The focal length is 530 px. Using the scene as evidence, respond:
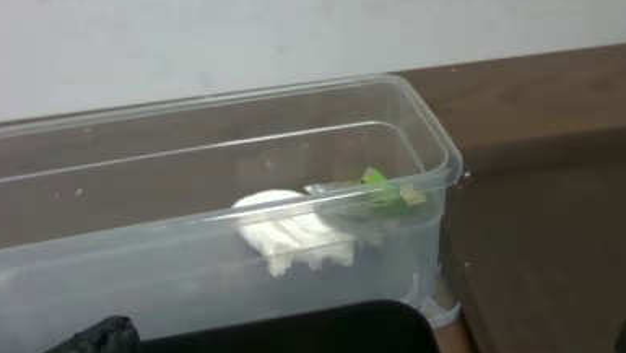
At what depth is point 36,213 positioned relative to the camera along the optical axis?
37.3 cm

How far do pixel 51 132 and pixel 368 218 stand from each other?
21.1 cm

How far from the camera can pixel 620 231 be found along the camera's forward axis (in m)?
0.341

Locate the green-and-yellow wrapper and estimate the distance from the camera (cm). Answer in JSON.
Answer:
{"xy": [387, 189], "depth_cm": 25.2}

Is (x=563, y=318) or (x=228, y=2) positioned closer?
(x=563, y=318)

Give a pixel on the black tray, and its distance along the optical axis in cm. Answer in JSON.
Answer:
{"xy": [278, 335], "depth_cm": 26.8}

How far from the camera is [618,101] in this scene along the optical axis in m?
0.495

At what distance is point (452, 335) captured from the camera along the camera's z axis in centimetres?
29.1

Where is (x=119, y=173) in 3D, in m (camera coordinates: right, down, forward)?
(-0.126, -0.003, 0.367)

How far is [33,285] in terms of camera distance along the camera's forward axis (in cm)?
25.6

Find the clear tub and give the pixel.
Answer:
(51, 215)

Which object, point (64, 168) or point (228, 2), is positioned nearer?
point (64, 168)

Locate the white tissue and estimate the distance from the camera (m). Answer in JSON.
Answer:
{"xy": [293, 236], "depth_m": 0.262}

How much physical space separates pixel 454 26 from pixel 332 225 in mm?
409

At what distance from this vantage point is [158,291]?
26.9 centimetres

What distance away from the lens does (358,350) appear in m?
0.275

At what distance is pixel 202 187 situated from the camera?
38.2 centimetres

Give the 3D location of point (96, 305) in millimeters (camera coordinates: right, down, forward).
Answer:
(-102, 61, 267)

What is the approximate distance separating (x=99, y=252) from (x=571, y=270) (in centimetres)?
26.7

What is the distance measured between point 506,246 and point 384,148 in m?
0.105

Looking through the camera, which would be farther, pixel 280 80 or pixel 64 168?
pixel 280 80
